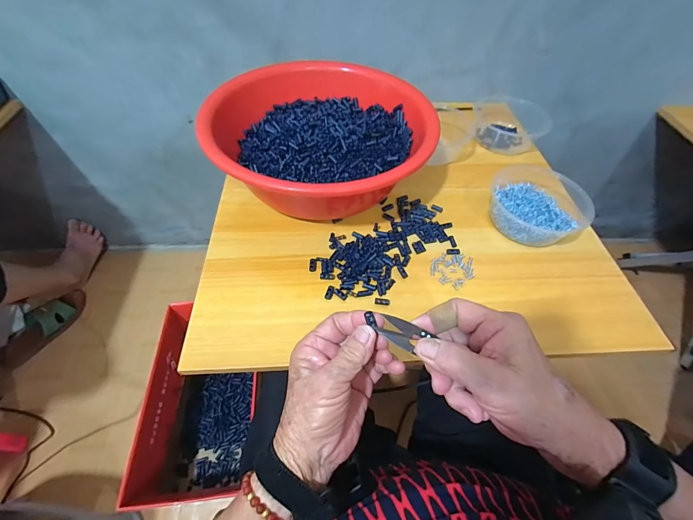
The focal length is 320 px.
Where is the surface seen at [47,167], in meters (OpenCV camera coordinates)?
(-0.754, -0.233, 0.814)

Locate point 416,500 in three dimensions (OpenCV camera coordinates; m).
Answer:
(0.057, 0.198, 0.265)

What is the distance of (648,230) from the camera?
45.41 inches

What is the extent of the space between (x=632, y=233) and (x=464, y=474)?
129.7 cm

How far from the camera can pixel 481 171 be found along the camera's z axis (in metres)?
0.606

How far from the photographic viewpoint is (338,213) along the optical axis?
1.632ft

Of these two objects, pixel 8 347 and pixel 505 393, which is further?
pixel 8 347

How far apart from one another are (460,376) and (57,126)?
98.0 centimetres

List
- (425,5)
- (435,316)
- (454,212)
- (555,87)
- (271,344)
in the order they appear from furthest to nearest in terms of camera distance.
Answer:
(555,87)
(425,5)
(454,212)
(271,344)
(435,316)

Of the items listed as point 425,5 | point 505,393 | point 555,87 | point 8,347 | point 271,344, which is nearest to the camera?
point 505,393

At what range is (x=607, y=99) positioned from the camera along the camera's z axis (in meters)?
0.755

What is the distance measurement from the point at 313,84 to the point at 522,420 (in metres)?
0.599

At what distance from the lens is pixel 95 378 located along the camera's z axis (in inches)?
33.22

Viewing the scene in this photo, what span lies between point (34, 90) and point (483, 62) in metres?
0.935

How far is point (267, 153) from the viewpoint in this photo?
1.727ft

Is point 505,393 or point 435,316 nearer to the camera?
point 505,393

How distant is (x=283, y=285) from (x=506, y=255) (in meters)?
0.326

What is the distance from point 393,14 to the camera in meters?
0.628

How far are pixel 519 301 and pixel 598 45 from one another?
63.2 centimetres

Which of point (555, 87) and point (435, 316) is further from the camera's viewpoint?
point (555, 87)

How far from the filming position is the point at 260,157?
0.522 meters

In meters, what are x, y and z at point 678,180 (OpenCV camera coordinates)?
(1.157, -0.278, 1.126)

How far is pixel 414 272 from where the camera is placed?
0.454 m
